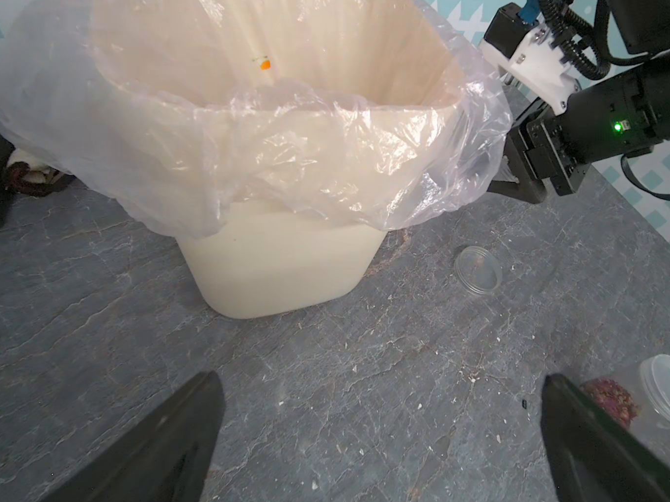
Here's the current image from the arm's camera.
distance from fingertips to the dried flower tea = 36.2 cm
